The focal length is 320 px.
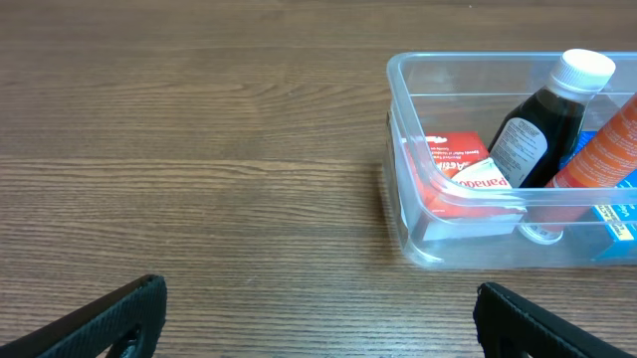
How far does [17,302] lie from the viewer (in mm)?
208

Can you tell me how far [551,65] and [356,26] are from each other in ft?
1.002

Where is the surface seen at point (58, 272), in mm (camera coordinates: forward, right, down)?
(221, -182, 64)

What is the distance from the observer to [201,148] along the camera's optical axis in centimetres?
30.4

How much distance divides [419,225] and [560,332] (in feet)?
0.447

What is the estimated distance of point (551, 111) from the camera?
0.219 m

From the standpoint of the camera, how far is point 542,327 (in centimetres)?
6.8

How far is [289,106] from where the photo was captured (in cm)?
34.9

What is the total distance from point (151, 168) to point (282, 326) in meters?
0.183

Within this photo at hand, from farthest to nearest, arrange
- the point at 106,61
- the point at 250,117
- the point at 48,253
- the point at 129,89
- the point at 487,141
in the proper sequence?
the point at 106,61
the point at 129,89
the point at 250,117
the point at 487,141
the point at 48,253

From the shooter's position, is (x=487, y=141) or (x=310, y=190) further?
(x=487, y=141)

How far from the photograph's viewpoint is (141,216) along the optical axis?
9.97 inches

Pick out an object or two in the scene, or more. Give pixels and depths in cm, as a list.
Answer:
- red box (463, 174): 24.6 cm
- dark bottle (542, 125): 22.4 cm

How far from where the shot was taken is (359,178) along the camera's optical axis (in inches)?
11.22

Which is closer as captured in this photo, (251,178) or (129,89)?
(251,178)

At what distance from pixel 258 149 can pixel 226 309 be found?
148 mm

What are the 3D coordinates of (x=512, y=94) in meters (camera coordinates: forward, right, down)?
(0.260, 0.155, -0.069)

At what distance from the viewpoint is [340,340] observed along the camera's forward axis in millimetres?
199
